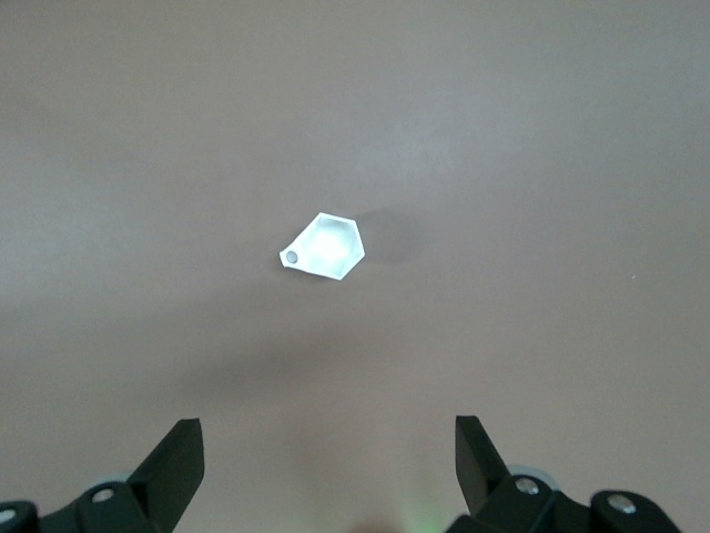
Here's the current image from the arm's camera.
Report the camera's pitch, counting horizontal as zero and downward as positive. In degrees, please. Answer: 81
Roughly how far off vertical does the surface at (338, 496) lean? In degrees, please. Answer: 90
